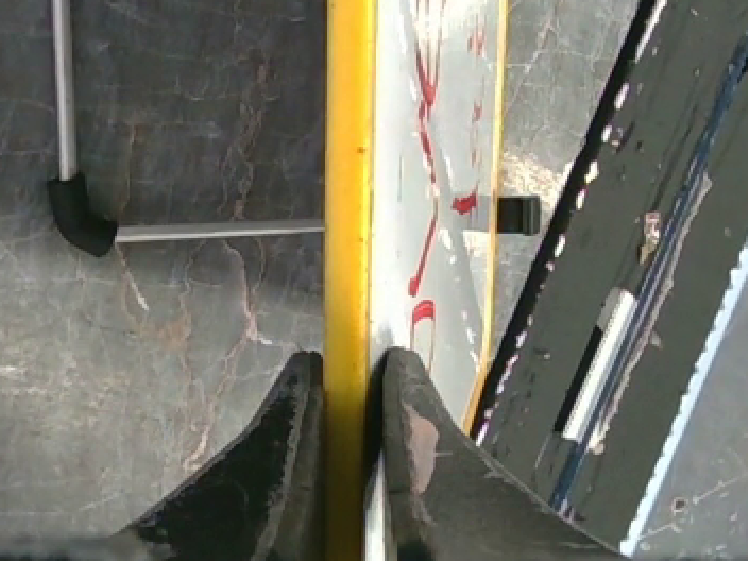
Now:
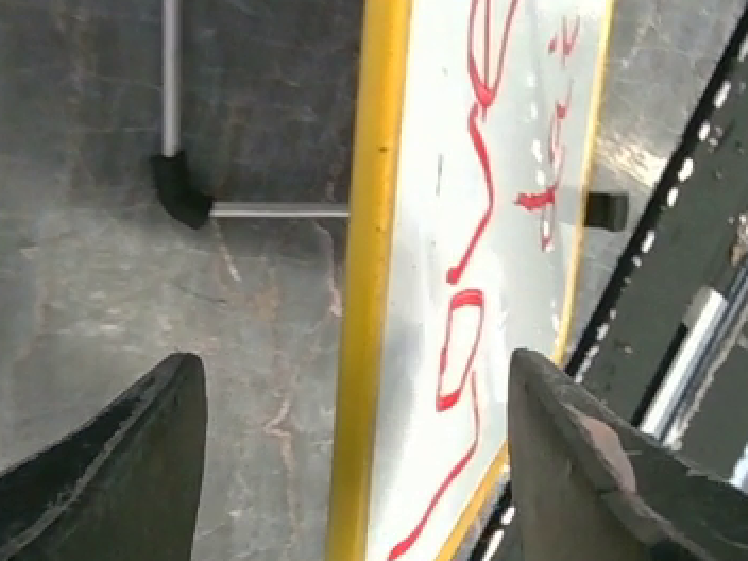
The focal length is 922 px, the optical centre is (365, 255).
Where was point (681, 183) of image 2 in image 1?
[587, 185]
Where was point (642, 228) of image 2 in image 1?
[553, 232]
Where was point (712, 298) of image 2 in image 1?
[624, 298]
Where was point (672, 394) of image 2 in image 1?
[592, 397]
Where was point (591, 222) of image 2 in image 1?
[504, 227]
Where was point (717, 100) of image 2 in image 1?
[617, 102]
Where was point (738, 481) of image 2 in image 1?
[658, 479]
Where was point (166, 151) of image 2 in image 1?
[63, 175]
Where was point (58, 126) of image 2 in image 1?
out of view
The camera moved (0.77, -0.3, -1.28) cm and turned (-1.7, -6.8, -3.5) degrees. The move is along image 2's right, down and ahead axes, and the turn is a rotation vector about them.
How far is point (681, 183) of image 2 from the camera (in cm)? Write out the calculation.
Same point in image 1: (587, 185)
Lens distortion: small
Without the rotation = (587, 185) rotated by (1.7, 6.8, 3.5) degrees = (712, 172)
Disparity in x = 712 - 681 = 31 px
Pixels from centre = 712 - 365 = 347 px
Depth = (focal length * move right - pixels from centre * move ahead) / disparity = (922 * 0.77 - 347 * (-1.28)) / 31 = (709.94 - (-444.16)) / 31 = 1154.1 / 31 = 37.2 cm
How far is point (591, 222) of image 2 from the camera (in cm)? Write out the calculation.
Same point in image 1: (504, 227)
Lens distortion: small
Without the rotation = (504, 227) rotated by (1.7, 6.8, 3.5) degrees = (621, 211)
Disparity in x = 621 - 591 = 30 px
Pixels from centre = 621 - 365 = 256 px
Depth = (focal length * move right - pixels from centre * move ahead) / disparity = (922 * 0.77 - 256 * (-1.28)) / 30 = (709.94 - (-327.68)) / 30 = 1037.62 / 30 = 34.6 cm
